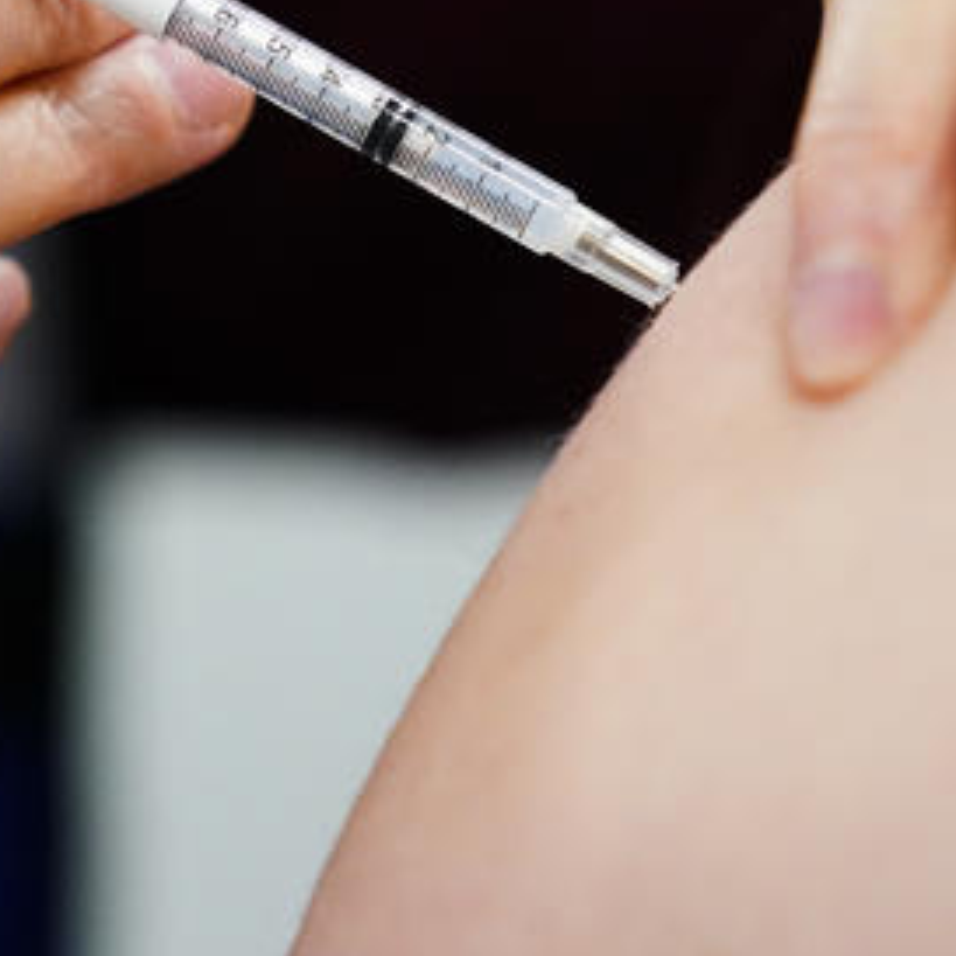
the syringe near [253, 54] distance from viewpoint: 13 inches
